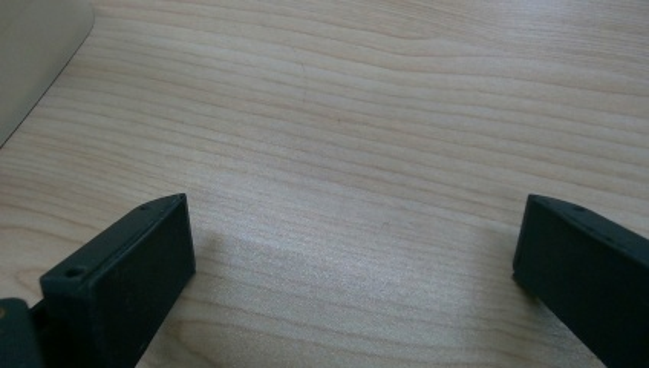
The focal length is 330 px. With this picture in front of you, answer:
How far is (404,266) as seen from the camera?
0.349ft

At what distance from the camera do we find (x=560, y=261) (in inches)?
3.10

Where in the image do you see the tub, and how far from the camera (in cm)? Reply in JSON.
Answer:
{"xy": [34, 52], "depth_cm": 13.1}

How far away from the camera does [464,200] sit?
116 mm

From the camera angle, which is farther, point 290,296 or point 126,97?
point 126,97

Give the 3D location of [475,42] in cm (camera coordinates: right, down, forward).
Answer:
(6.8, -6.4, 14.7)

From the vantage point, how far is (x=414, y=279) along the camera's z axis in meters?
0.105

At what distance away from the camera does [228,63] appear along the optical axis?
0.144 meters

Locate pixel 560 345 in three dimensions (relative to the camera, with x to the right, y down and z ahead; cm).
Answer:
(6.9, 4.7, 9.6)

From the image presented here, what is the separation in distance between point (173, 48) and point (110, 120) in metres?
0.043

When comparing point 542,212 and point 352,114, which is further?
point 352,114

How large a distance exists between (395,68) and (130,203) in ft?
0.383

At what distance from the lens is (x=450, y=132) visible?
0.128 m

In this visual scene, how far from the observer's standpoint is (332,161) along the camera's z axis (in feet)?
0.404

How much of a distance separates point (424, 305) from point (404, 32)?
4.63 inches

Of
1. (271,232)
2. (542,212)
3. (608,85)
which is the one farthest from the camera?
(608,85)

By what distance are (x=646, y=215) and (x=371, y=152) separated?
9.4 centimetres

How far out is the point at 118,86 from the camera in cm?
13.9
